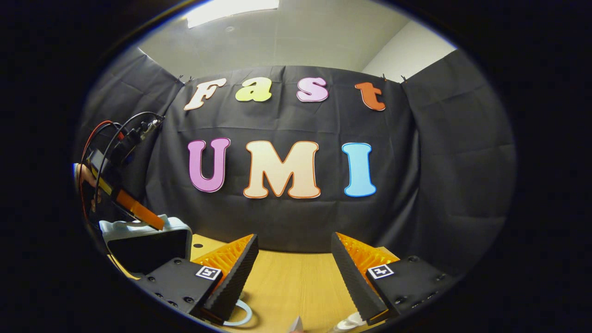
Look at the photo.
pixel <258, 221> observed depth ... 27 in
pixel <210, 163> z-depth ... 28 in
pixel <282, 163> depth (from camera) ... 29 in
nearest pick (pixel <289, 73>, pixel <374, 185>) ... pixel <374, 185>
